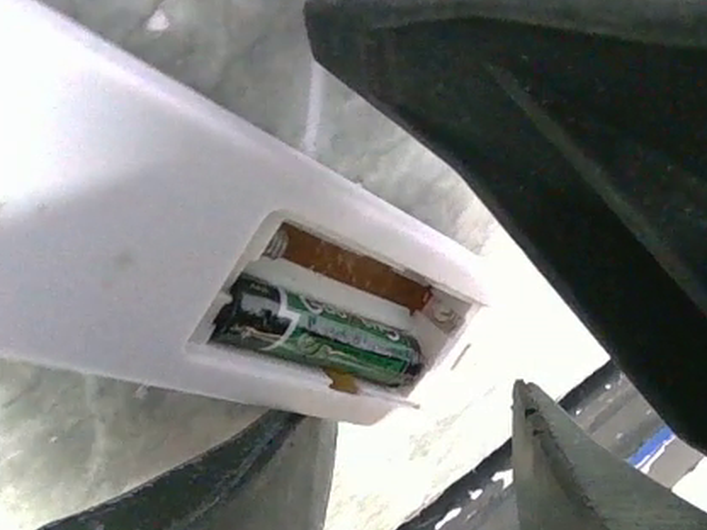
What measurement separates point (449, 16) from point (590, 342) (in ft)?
0.496

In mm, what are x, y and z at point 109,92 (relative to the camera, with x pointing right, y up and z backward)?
(-24, 17, -78)

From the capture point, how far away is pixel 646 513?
7.6cm

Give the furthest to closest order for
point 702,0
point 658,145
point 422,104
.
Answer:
1. point 422,104
2. point 658,145
3. point 702,0

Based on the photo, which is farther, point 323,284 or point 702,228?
point 323,284

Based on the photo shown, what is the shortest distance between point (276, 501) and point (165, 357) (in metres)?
0.023

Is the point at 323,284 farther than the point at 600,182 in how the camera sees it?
Yes

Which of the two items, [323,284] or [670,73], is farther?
[323,284]

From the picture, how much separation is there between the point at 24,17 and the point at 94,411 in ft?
0.232

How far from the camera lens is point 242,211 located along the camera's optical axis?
0.301 feet

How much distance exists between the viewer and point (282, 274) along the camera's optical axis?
0.108m

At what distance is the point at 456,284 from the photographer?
12.4cm

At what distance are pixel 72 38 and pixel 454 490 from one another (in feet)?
0.551

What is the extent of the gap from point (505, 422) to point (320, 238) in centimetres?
11.5

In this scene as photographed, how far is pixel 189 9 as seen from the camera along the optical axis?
10.1 centimetres

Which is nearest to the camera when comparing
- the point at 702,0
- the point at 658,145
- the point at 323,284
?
the point at 702,0

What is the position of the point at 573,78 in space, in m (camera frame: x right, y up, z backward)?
(0.021, 0.017, -0.068)

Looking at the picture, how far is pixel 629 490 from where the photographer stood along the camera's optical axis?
0.084 m

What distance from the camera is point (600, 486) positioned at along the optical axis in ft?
0.278

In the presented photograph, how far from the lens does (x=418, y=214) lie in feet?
0.468

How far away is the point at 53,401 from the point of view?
0.389 ft

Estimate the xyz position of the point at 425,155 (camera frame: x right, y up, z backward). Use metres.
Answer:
(0.014, 0.020, -0.136)

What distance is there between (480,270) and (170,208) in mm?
60
